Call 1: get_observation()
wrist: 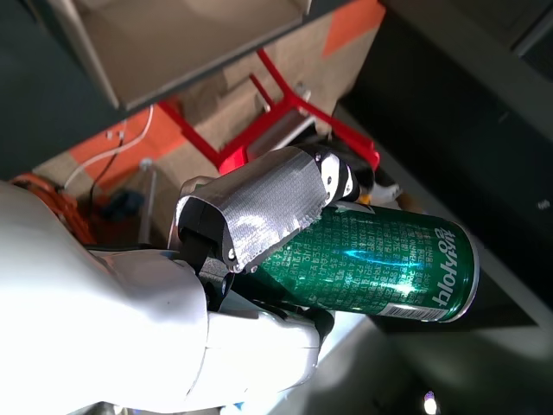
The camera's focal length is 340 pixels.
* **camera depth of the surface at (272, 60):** 1.6 meters
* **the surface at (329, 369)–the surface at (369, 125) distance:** 3.2 meters
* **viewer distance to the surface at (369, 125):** 2.6 meters
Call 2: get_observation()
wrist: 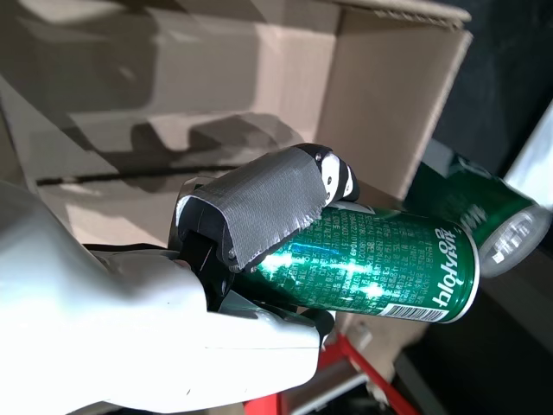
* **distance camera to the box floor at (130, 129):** 0.2 meters
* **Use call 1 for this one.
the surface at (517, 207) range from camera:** 2.0 meters
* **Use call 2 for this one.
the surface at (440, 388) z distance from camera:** 2.1 meters
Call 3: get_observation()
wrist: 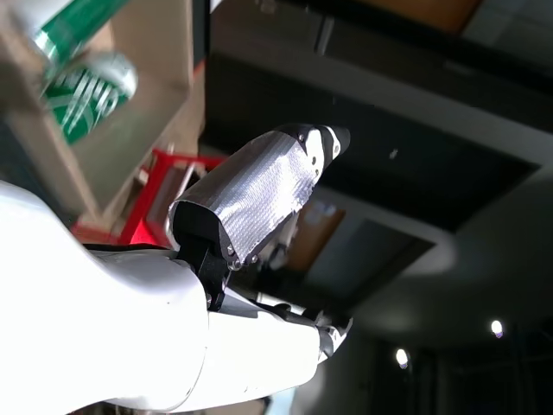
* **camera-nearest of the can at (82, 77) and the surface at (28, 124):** The surface at (28, 124)
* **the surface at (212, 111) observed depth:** 2.6 meters
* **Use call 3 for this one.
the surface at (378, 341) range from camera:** 4.5 meters
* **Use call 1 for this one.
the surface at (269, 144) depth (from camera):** 1.2 meters
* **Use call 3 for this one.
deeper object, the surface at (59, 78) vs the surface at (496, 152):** The surface at (496, 152)
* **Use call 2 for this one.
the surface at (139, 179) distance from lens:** 0.2 meters
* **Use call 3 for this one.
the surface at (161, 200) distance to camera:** 1.2 meters
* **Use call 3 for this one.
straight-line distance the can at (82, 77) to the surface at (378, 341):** 4.9 meters
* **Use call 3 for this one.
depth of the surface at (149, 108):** 0.4 meters
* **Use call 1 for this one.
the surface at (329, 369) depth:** 4.3 meters
